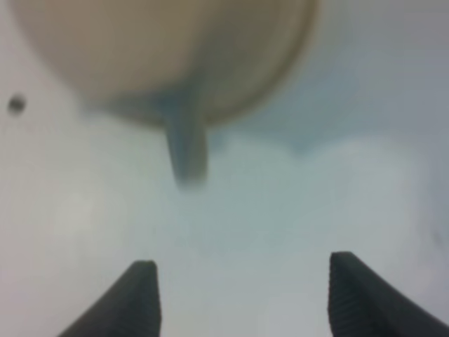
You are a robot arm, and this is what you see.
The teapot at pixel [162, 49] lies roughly 95 millimeters from the fingertips.
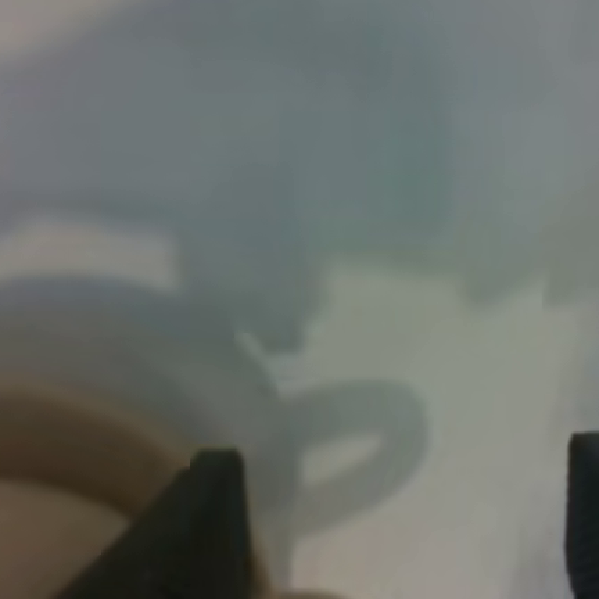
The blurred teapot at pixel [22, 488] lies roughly 79 millimeters from the fingertips.
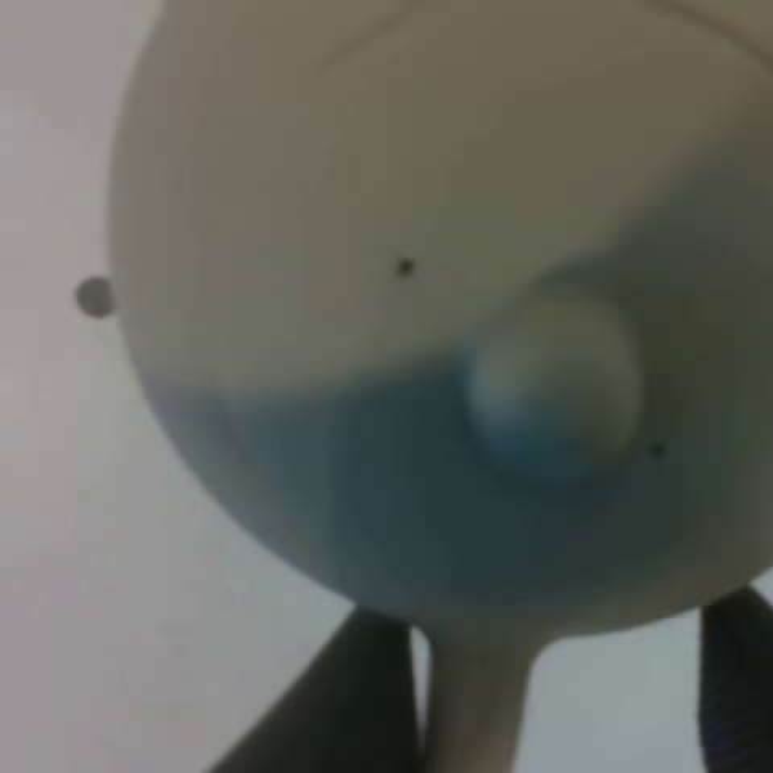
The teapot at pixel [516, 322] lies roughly 53 millimeters from the fingertips.
